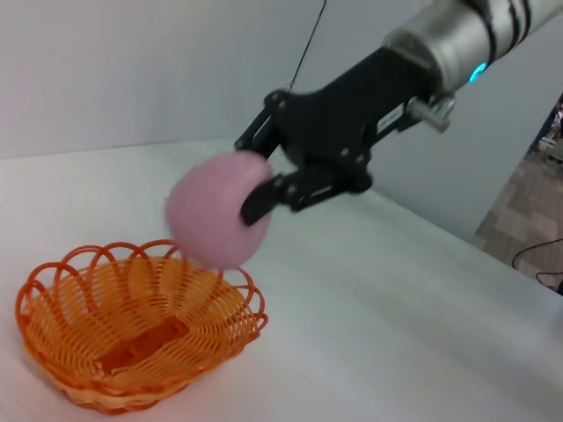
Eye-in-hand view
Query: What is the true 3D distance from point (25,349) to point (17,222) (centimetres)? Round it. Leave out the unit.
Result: 14
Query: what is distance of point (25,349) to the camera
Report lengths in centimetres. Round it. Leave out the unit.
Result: 31
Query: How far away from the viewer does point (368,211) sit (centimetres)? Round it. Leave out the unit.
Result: 77
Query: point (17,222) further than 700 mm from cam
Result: No
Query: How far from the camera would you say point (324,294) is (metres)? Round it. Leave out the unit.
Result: 0.51
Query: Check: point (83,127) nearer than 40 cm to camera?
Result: No
